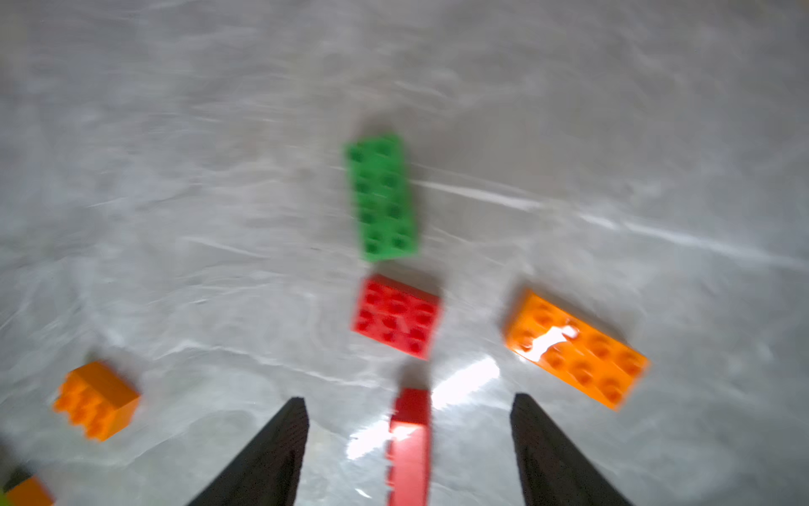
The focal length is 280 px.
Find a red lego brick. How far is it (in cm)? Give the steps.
Position in the image: (397, 311)
Edges: (358, 301), (434, 329)
Apparent size = √((434 − 358)² + (329 − 301)²) = 81 px
Real size ≈ 4.7 cm
Depth = focal length × real size ÷ apparent size = 280 × 4.7 ÷ 81 = 16.2 cm
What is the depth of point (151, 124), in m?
0.205
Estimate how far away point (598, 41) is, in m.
0.150
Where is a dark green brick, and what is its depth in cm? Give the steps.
Position in the image: (375, 157)
Edges: (353, 202), (409, 193)
Apparent size = √((409 − 353)² + (202 − 193)²) = 57 px
Real size ≈ 3.3 cm
Depth = focal length × real size ÷ apparent size = 280 × 3.3 ÷ 57 = 16.2 cm
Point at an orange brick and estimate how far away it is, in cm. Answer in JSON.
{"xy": [97, 399], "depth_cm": 21.7}
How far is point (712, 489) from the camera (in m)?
0.165
